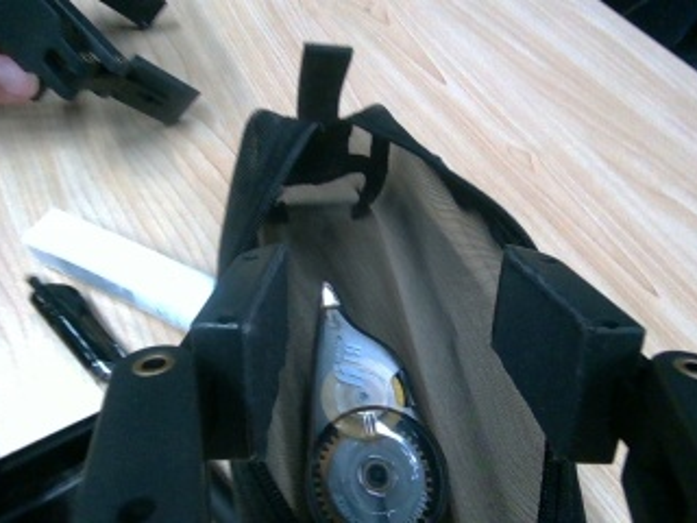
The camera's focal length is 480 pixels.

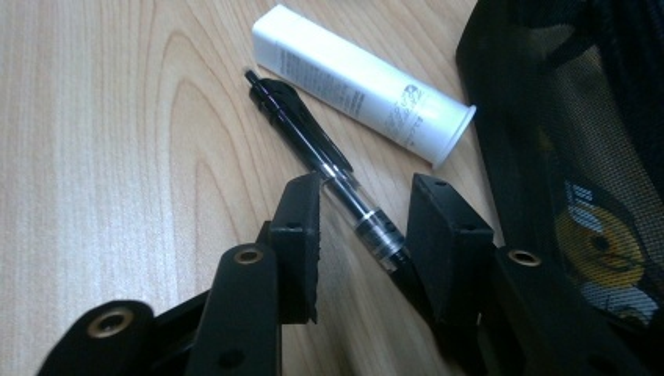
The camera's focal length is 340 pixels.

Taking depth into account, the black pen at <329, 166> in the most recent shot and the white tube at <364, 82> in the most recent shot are 1.3 inches apart.
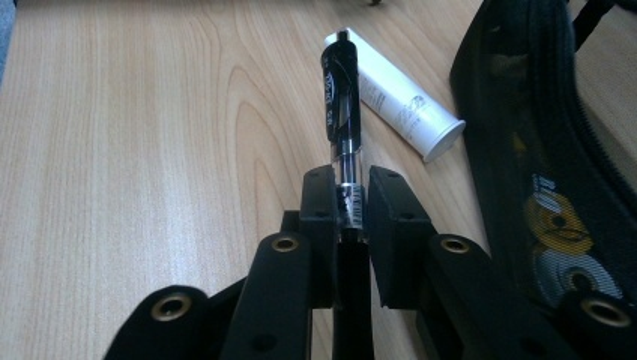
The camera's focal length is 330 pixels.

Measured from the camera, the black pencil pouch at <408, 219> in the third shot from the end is 8.9 inches away.
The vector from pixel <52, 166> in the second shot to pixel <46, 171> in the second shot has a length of 0.1 inches.
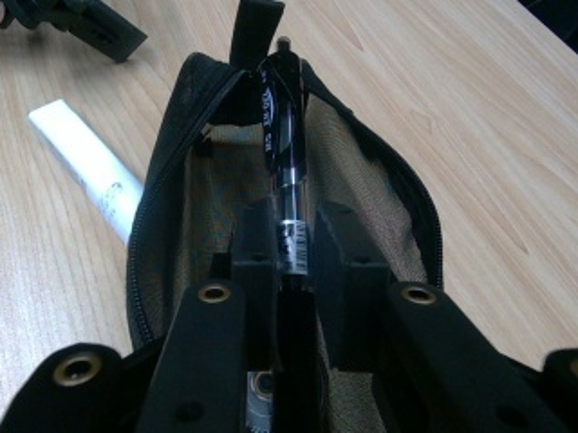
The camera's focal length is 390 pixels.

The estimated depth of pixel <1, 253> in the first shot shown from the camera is 8.1 inches.
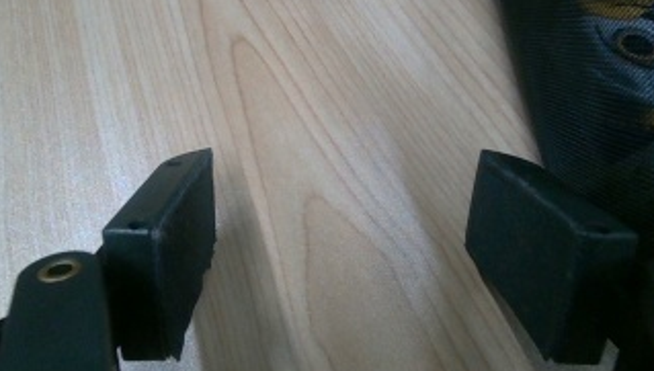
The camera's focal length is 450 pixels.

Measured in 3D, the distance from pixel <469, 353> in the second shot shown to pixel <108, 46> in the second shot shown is 6.8 inches.
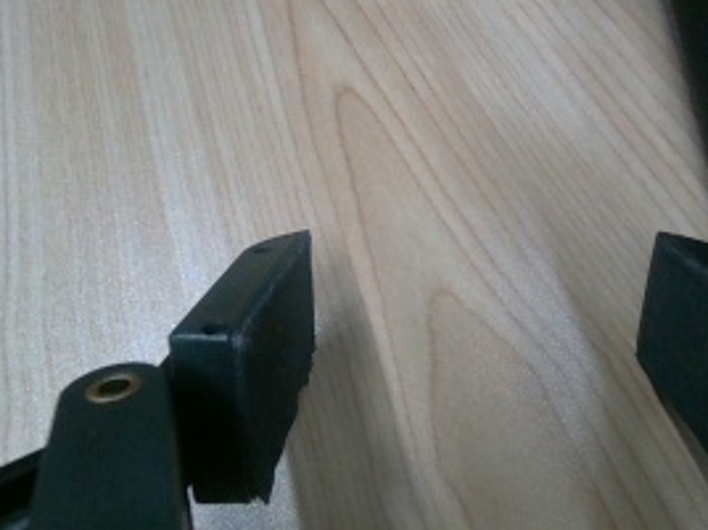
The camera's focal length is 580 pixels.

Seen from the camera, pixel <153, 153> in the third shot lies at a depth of 6.5 inches.
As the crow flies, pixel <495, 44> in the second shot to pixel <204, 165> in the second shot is 4.6 inches.
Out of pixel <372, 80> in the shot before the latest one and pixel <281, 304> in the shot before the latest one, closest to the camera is pixel <281, 304> in the shot before the latest one.
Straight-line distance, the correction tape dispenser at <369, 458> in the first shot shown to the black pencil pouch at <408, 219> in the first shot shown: 4.4 inches.
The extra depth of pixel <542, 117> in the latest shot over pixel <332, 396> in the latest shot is 0.9 inches.
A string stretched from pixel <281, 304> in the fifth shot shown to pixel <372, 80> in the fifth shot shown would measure 2.7 inches.
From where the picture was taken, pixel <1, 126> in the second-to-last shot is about 4.7 inches away.
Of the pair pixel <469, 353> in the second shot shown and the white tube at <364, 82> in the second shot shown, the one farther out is the white tube at <364, 82> in the second shot shown.
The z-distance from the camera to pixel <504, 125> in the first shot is 11.5 inches.
